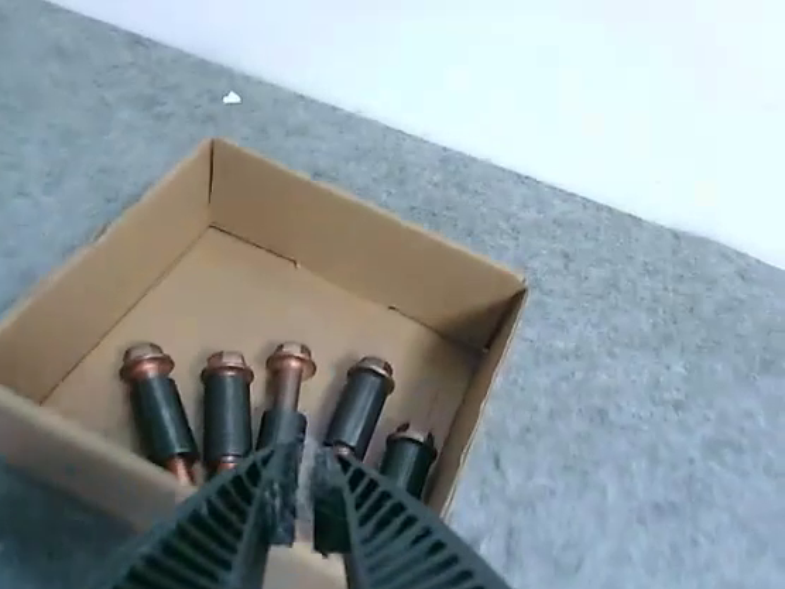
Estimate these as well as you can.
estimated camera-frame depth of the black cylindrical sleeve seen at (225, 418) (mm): 237
